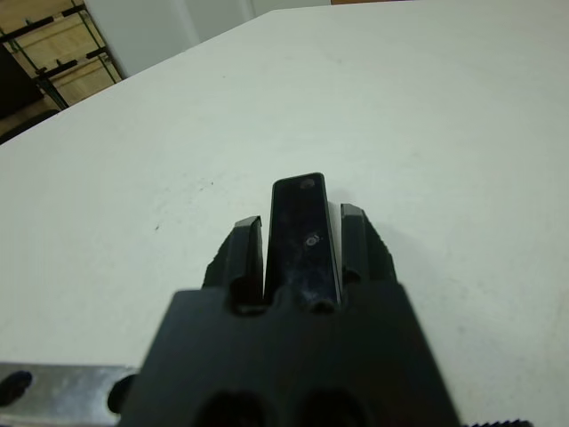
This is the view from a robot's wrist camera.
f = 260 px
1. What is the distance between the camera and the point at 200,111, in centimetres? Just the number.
28
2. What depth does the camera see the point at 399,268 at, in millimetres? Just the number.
115
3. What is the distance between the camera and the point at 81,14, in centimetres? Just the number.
177
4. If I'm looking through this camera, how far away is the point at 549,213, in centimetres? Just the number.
12
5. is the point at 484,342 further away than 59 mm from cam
yes
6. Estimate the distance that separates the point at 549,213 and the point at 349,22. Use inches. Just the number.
17
